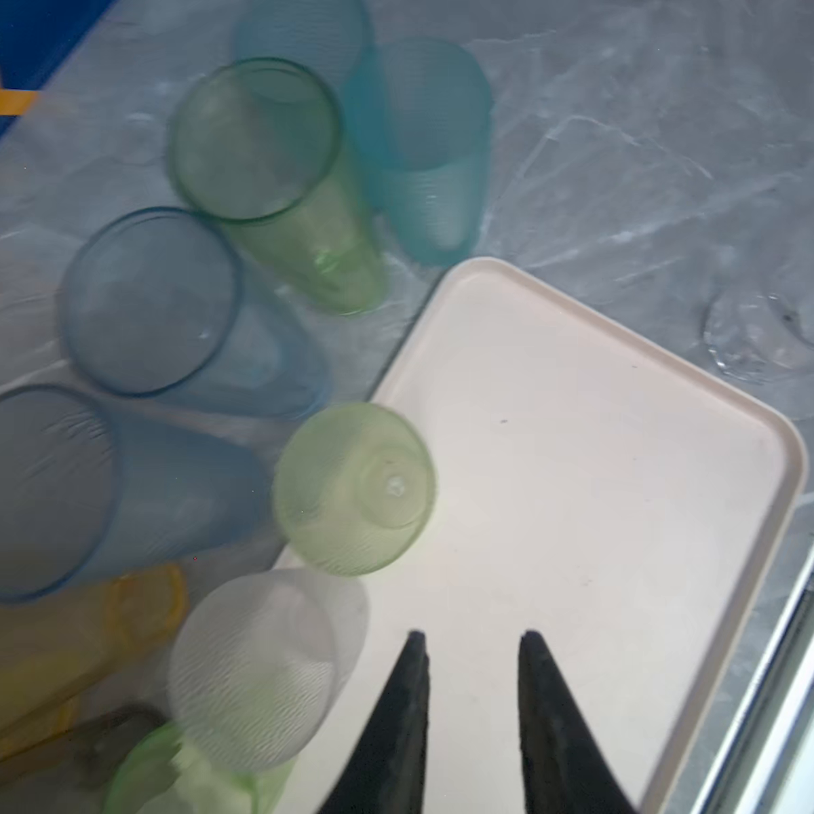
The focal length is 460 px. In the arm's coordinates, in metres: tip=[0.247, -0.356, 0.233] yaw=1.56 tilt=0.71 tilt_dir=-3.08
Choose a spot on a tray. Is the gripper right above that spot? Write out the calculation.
Tray: at (620, 476)
Spot straight below the gripper: (491, 564)
Gap right in the picture ≈ 0.088 m
Gap up in the picture ≈ 0.052 m
Picture right, in the arm's axes = (cos(yaw), sin(yaw)) = (cos(1.56), sin(1.56)) = (0.011, 1.000)
Picture up, in the arm's axes = (-sin(yaw), cos(yaw)) = (-1.000, 0.011)
Move = gap right · picture right + gap up · picture up = 0.088 · (0.011, 1.000) + 0.052 · (-1.000, 0.011) = (-0.051, 0.089) m
Target = tip + move = (0.247, -0.356) + (-0.051, 0.089) = (0.196, -0.267) m
Distance to move = √((-0.051)² + 0.089²) = 0.103 m
Lined up (within 0.02 m)? 0.103 ≥ 0.02, so no
